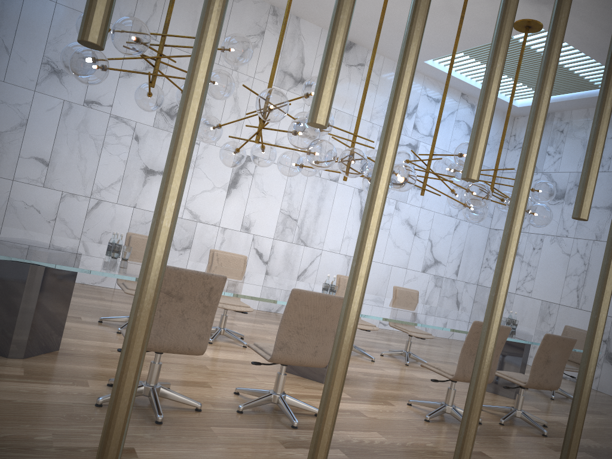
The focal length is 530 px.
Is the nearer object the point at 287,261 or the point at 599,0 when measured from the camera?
the point at 599,0

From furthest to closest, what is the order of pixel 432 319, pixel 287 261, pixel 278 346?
1. pixel 287 261
2. pixel 432 319
3. pixel 278 346

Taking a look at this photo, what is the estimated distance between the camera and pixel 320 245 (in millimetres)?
9547

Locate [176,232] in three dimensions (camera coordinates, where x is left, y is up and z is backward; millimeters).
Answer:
(2036, -42, -8301)

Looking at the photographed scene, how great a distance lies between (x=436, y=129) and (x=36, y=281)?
4.37 meters

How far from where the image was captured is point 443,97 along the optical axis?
6.07 metres

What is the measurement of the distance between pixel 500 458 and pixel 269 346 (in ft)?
6.71

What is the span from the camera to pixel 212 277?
3483 millimetres

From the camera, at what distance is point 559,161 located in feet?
34.0

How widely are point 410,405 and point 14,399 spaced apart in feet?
11.4

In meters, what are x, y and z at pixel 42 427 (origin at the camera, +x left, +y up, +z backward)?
(1.47, -1.10, -2.95)

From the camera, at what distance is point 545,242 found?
33.6ft

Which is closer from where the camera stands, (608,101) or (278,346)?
(608,101)

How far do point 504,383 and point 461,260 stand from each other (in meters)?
4.81

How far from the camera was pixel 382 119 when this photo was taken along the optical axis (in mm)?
9929

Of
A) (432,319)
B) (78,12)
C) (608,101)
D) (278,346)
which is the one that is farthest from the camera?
(78,12)

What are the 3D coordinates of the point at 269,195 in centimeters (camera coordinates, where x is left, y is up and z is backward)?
(62, 57, -899)

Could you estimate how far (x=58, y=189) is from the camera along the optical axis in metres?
7.46

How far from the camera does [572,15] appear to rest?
694 centimetres

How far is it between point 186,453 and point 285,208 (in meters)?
6.34

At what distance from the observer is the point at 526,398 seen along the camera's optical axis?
6.85 metres

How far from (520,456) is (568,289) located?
6.10m
